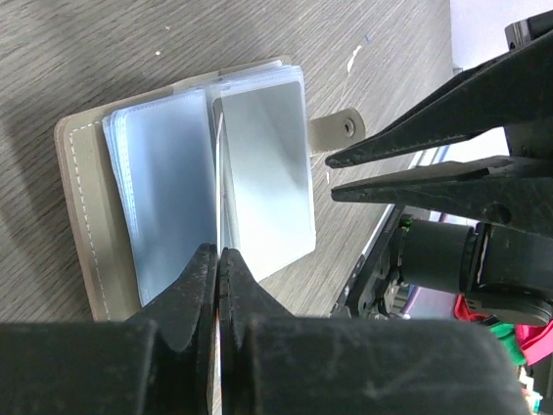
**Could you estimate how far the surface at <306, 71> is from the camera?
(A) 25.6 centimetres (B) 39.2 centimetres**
A

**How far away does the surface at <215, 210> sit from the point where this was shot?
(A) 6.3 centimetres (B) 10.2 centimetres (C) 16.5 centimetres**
C

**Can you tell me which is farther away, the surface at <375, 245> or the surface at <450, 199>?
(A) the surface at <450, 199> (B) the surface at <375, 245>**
B

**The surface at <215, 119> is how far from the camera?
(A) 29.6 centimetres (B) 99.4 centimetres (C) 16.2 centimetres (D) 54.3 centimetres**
C

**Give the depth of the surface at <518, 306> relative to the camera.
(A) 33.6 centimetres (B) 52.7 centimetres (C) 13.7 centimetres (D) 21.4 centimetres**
A

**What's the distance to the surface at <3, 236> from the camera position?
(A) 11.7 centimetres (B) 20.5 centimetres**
A

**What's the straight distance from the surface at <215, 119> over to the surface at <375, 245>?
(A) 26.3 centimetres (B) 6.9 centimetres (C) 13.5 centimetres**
A

